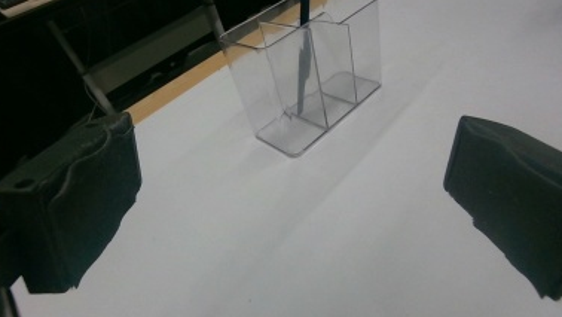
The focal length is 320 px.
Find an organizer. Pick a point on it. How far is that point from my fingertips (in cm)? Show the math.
Where the fingertips would meet: pixel (283, 126), depth ≈ 10.8 cm
Organizer: pixel (305, 67), depth ≈ 24.1 cm
Forward = object depth - fingertip depth = 24.1 - 10.8 = 13.3 cm
Right of the fingertips ≈ 2.2 cm
Down from the fingertips ≈ -4.9 cm
Distance = √(forward² + right² + down²) = √(13.3² + 2.2² + (-4.9)²) = 14.3 cm
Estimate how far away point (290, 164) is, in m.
0.270
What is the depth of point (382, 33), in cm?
40.8
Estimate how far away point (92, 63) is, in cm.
171.4
